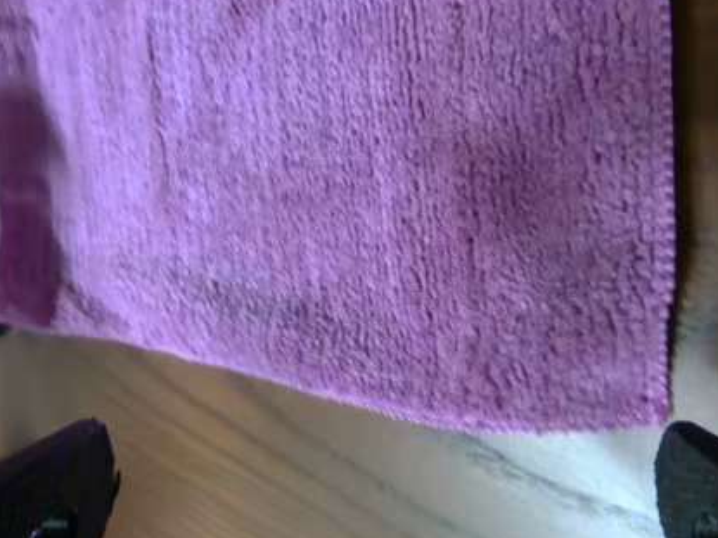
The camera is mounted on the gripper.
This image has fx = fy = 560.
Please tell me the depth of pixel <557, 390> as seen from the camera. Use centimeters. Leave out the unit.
11.9
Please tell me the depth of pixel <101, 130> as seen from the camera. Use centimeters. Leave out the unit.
24.1
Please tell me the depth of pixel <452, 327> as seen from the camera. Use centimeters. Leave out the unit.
13.6
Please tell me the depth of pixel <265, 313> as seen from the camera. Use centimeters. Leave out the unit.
17.8
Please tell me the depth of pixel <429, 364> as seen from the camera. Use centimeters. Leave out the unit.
14.2
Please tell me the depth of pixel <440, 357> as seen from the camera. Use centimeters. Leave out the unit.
13.9
